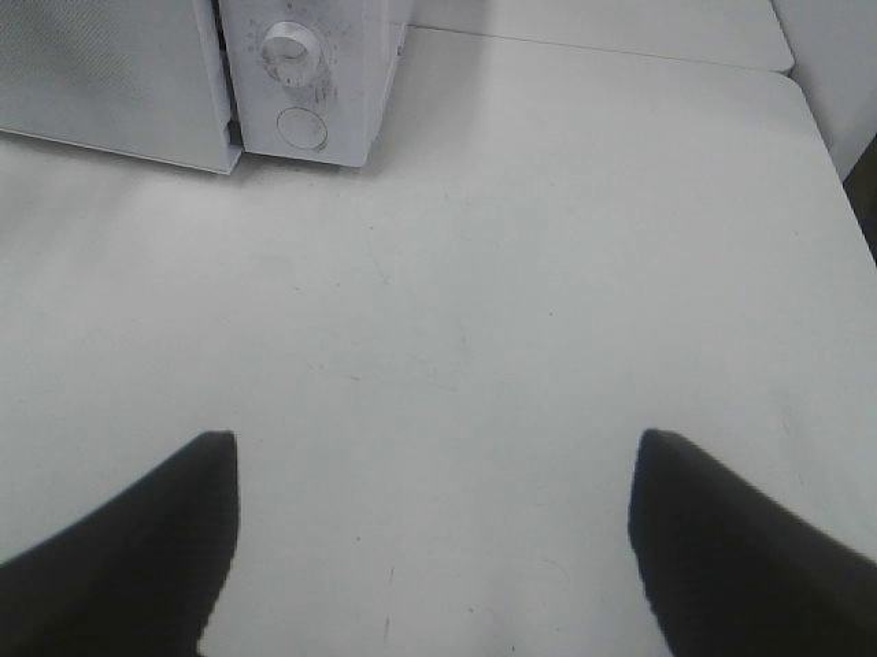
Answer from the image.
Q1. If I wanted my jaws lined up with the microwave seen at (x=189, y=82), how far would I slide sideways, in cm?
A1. Maybe 16.4 cm left.

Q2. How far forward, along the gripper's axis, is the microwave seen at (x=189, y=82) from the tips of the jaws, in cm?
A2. Approximately 40.2 cm.

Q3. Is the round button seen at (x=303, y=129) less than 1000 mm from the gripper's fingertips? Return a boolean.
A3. true

